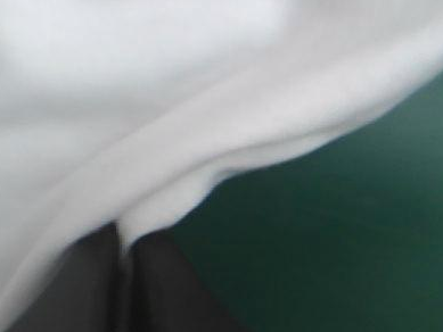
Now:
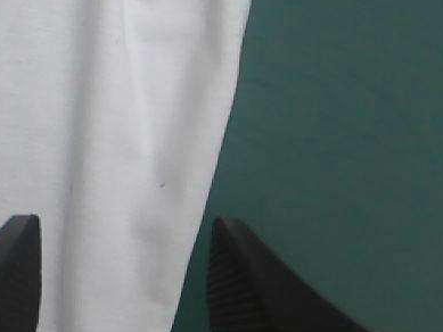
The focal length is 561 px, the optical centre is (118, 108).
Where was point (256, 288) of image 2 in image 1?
on the gripper
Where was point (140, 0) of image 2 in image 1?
out of view
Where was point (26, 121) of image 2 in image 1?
out of view
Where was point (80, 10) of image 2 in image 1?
out of view
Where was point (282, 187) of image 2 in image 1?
out of view
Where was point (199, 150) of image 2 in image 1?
out of view
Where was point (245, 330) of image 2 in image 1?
on the gripper
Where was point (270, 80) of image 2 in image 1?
out of view
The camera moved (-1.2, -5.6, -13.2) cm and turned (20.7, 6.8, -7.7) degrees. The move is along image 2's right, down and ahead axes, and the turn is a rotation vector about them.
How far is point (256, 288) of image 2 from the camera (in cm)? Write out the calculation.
In image 1: it moves with the camera, so can't triangulate
Depth ~ 8.9 cm
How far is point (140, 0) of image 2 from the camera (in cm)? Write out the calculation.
In image 1: out of view, so can't triangulate
Depth ~ 27.1 cm
